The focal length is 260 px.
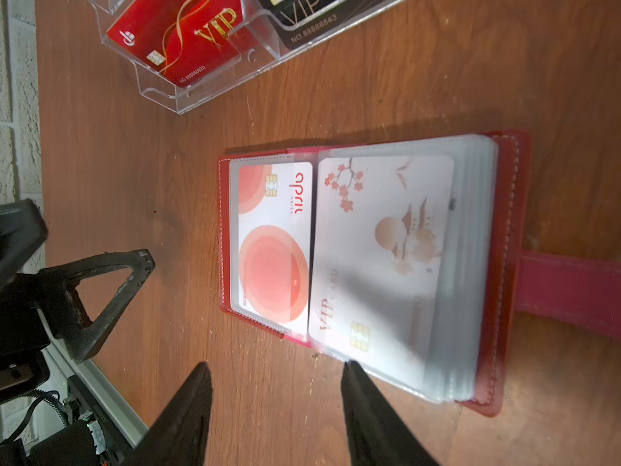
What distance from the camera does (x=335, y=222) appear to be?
12.5 cm

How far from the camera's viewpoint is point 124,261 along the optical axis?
0.560 feet

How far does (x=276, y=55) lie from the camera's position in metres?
0.144

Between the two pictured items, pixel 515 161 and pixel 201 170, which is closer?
pixel 515 161

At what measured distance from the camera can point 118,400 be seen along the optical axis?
294mm

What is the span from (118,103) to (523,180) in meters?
0.320

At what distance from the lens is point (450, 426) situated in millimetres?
128

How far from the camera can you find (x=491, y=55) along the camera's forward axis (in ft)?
0.356

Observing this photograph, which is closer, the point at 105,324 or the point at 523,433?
the point at 523,433

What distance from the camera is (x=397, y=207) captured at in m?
0.111

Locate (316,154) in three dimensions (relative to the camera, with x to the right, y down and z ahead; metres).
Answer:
(0.002, -0.038, 0.135)

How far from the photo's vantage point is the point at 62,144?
0.318 meters

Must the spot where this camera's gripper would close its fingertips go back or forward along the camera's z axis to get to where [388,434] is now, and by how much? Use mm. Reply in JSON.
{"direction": "back", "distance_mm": 28}

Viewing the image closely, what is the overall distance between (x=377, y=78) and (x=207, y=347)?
209 millimetres

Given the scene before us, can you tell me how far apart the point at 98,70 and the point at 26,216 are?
27.0 cm

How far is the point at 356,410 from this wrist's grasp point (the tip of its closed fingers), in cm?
2.9

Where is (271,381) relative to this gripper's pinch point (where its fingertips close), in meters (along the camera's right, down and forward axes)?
(-0.014, 0.045, 0.082)

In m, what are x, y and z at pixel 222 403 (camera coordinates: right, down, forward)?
(-0.071, 0.127, 0.203)

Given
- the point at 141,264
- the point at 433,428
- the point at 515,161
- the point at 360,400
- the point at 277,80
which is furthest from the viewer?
the point at 141,264

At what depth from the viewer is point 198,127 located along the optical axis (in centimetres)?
18.7

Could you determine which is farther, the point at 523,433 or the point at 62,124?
the point at 62,124

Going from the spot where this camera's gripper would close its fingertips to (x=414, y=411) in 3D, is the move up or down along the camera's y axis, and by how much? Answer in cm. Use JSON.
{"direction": "down", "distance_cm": 3.2}

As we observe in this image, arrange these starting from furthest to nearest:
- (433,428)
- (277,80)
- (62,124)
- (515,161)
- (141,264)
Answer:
(62,124)
(141,264)
(277,80)
(433,428)
(515,161)

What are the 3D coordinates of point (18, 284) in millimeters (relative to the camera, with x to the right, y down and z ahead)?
(-185, 31, 143)

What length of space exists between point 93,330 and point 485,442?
0.224 meters

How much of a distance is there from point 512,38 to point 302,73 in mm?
89

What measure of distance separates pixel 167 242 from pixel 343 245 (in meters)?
0.172
